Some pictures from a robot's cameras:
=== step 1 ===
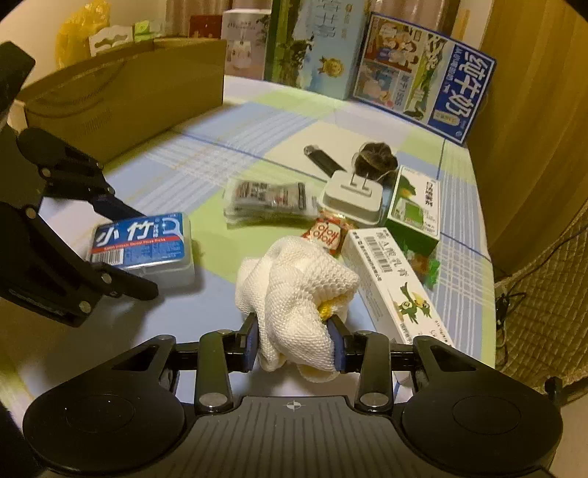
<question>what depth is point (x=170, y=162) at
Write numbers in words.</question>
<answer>three hundred two millimetres</answer>
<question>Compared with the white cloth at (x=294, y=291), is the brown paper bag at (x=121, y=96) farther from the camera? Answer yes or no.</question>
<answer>yes</answer>
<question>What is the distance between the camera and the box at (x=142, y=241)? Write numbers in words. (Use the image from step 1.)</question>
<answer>one hundred seventy-six millimetres</answer>
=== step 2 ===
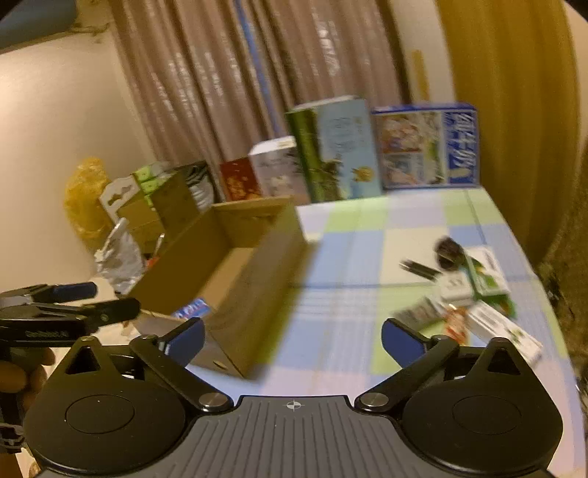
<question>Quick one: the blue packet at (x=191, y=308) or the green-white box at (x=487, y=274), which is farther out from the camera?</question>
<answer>the blue packet</answer>
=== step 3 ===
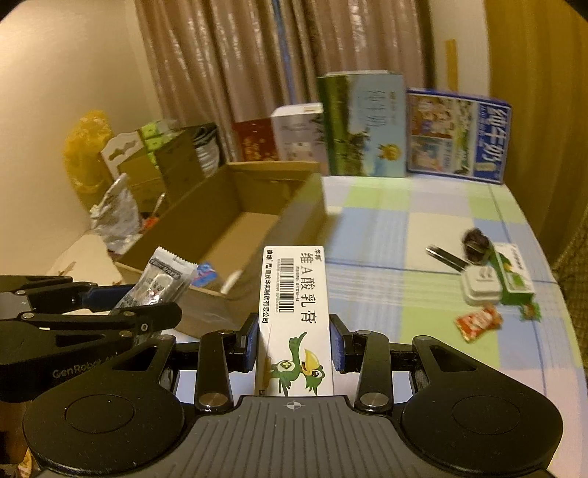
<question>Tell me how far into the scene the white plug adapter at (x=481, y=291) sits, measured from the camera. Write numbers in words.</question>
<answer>three hundred thirty-three millimetres</answer>
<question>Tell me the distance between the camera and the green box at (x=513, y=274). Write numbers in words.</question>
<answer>three hundred thirty-one millimetres</answer>
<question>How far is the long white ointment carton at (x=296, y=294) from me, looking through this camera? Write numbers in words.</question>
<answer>one hundred forty millimetres</answer>
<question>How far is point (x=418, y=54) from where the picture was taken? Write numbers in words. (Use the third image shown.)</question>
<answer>one thousand fifty-one millimetres</answer>
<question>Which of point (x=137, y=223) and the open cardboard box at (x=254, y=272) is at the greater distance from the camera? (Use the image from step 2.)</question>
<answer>point (x=137, y=223)</answer>
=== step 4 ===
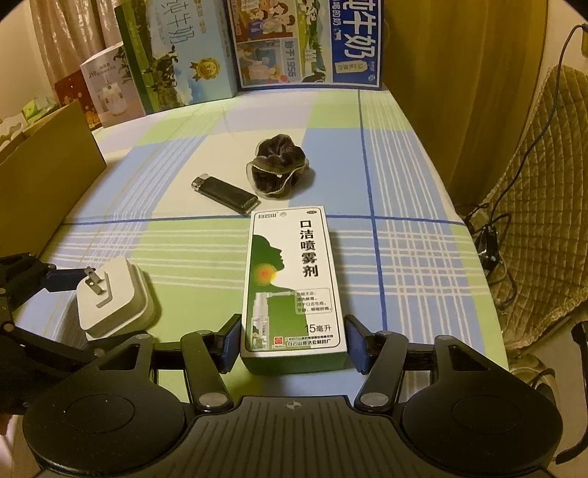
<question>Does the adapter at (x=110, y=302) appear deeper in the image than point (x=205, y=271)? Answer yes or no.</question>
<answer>no</answer>
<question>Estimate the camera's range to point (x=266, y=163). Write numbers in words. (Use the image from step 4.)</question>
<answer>two hundred forty-one millimetres</answer>
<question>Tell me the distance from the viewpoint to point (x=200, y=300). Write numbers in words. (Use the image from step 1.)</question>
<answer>one hundred ninety millimetres</answer>
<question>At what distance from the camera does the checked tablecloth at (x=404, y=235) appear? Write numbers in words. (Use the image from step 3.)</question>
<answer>four hundred ninety-one millimetres</answer>
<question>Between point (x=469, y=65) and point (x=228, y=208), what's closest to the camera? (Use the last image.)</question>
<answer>point (x=228, y=208)</answer>
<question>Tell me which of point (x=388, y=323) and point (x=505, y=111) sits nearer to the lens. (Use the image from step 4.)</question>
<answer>point (x=388, y=323)</answer>
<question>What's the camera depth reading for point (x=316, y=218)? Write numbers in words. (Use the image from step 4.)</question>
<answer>one hundred eighty-five millimetres</answer>
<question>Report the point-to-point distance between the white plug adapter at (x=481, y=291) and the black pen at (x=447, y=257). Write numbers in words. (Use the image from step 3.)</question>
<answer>ninety-eight millimetres</answer>
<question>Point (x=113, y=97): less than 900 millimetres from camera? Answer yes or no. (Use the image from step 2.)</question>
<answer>no</answer>
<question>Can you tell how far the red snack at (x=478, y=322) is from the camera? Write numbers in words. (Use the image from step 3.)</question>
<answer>three hundred seven millimetres</answer>
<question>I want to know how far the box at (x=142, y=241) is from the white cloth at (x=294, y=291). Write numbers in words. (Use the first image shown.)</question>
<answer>one hundred twenty-six millimetres</answer>
